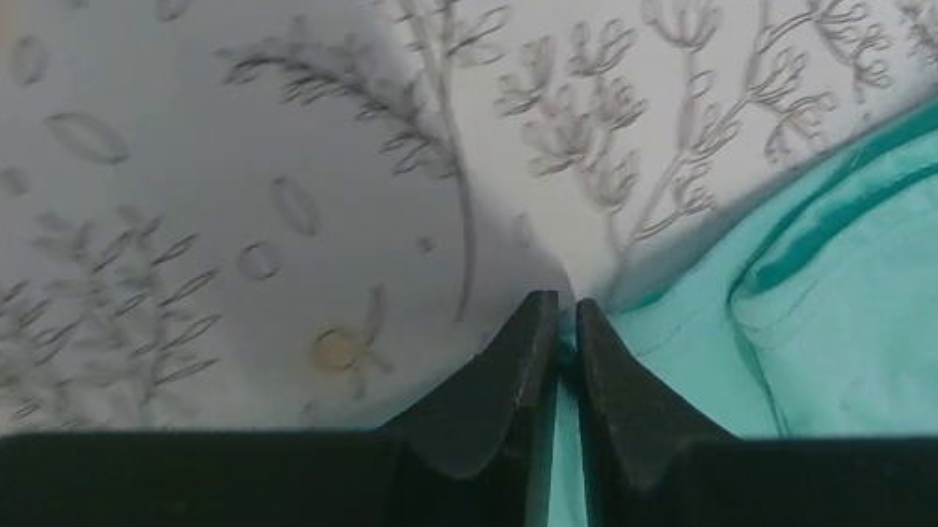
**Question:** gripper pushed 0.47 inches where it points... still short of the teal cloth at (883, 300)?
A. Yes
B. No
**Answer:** A

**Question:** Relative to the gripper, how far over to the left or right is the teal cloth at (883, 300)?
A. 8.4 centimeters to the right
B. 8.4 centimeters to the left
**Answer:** A

